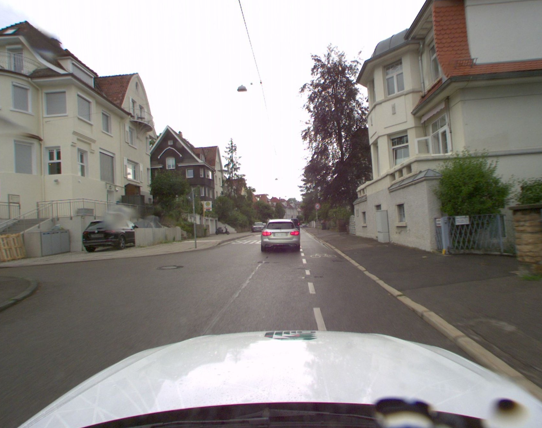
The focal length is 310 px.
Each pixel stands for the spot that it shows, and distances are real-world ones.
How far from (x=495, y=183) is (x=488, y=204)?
0.83 meters

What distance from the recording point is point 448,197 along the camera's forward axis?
8.90 meters

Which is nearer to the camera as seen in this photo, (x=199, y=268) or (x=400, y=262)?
(x=400, y=262)

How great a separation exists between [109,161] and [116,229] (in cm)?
1102

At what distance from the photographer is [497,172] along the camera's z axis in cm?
1009

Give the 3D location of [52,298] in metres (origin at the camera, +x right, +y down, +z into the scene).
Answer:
(-4.12, 1.58, 6.14)

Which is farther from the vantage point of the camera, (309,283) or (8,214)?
(8,214)

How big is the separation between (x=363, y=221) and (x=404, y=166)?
7.47m

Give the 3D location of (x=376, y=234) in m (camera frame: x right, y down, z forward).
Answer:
(5.31, 1.00, 15.41)

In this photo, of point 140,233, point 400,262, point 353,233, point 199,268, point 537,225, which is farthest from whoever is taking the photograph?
point 353,233

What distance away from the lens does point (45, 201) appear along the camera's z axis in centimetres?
1823

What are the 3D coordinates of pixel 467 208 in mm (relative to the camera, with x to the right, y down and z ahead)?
(5611, -153, 8635)

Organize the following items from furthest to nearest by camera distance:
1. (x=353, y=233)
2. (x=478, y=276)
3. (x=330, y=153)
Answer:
(x=330, y=153), (x=353, y=233), (x=478, y=276)

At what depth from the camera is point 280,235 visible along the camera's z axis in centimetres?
1317

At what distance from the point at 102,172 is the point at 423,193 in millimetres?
22862

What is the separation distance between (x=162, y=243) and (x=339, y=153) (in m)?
15.9

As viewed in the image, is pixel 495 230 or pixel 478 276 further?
pixel 495 230

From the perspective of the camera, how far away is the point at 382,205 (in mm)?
14122

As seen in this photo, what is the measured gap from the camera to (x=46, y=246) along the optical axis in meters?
16.5

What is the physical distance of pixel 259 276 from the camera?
7799 millimetres

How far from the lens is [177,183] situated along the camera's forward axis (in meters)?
28.0

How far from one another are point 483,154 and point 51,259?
17742 millimetres

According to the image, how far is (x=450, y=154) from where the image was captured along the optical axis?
397 inches
